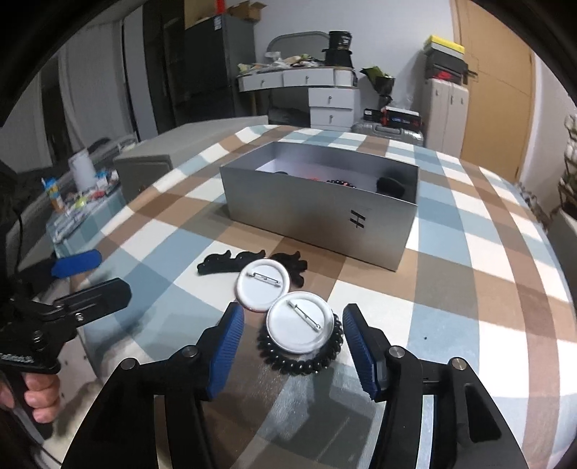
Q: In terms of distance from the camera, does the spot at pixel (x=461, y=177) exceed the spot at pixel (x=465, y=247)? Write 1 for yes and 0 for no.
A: 1
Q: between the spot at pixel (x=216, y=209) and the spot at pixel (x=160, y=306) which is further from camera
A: The spot at pixel (x=216, y=209).
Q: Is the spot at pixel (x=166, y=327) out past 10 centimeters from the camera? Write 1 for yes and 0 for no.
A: 1
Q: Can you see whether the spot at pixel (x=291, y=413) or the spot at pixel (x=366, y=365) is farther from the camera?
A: The spot at pixel (x=291, y=413).
